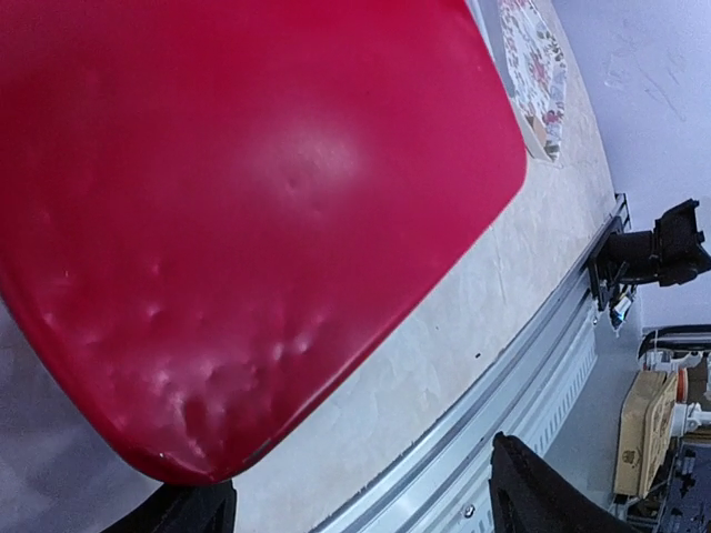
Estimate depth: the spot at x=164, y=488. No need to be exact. About 0.07 metres from the camera.
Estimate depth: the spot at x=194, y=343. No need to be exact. About 0.07 metres from the camera.
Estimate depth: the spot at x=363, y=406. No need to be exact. About 0.18 metres from the camera.
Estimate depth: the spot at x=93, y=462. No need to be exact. About 0.10 metres from the camera.
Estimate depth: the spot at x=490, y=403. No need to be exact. About 0.24 metres from the camera.
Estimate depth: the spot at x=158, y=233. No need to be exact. About 0.07 metres from the camera.
